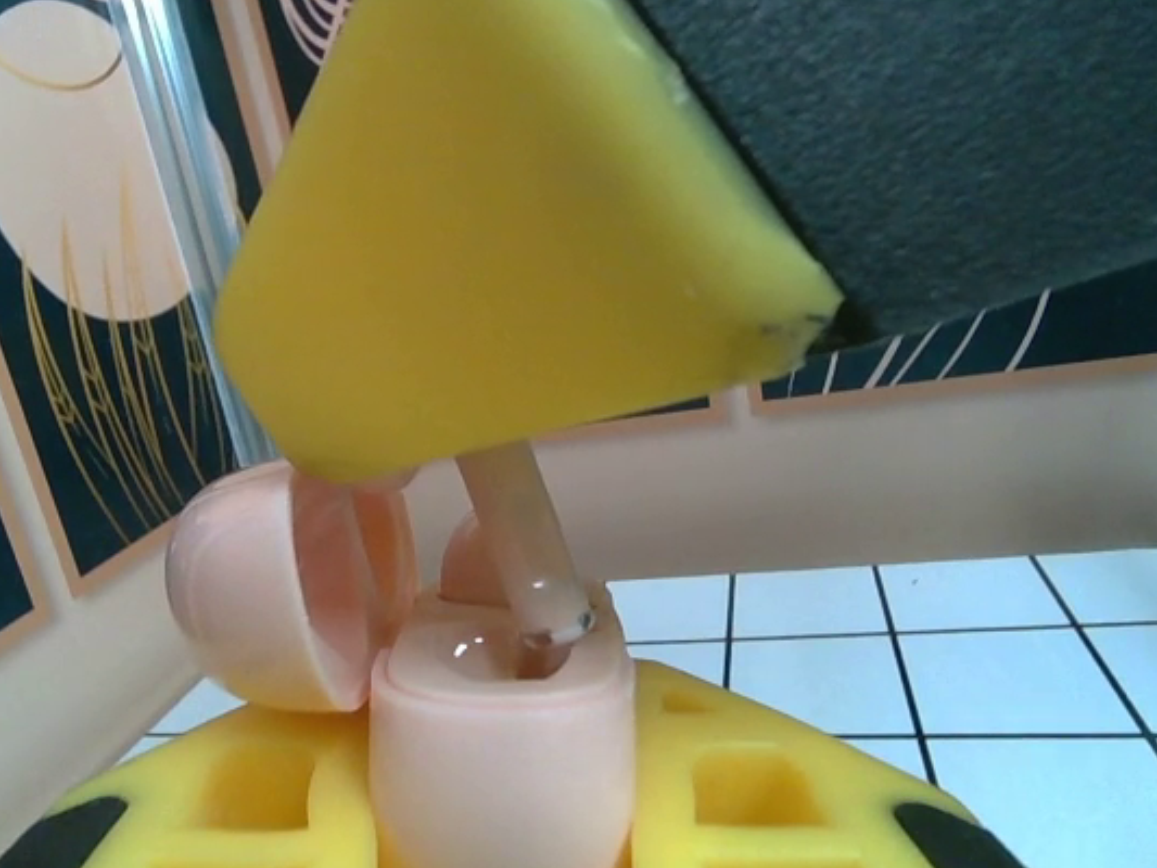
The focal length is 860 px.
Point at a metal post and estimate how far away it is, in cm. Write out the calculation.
Location: (166, 129)
Edges: (158, 167), (222, 148)
Span in the image = √((222 − 158)² + (167 − 148)²) = 67 px
True span ≈ 5.7 cm
Depth = focal length × true span ÷ span in the image = 860 × 5.7 ÷ 67 = 73.2 cm
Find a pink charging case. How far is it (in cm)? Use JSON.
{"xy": [502, 758], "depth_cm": 5.8}
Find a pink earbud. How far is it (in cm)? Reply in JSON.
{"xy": [528, 560], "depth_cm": 6.9}
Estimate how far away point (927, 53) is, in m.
0.043
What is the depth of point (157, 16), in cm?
72.0
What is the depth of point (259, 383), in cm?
6.0
